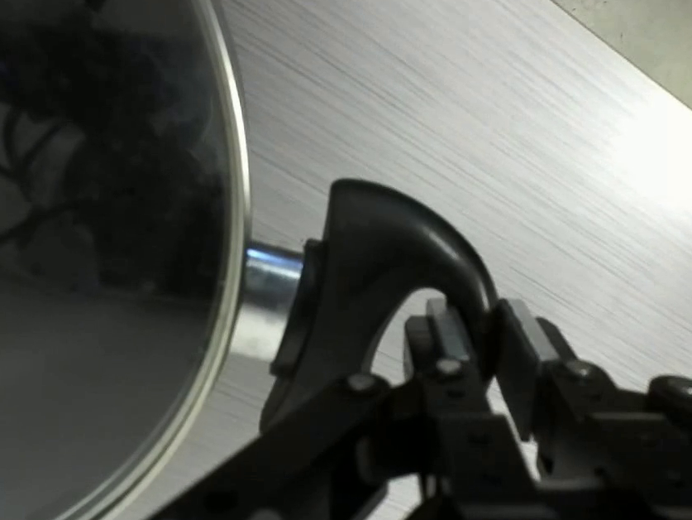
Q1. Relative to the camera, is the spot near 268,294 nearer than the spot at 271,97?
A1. yes

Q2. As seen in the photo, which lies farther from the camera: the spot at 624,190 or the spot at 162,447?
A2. spot at 624,190

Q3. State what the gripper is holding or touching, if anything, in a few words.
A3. a curved black handle

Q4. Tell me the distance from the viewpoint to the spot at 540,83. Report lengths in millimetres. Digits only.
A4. 251

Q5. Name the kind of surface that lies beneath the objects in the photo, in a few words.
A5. a brushed silver-grey surface

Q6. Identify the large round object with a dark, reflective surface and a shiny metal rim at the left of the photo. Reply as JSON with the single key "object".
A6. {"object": "pot or pan with a glass lid"}

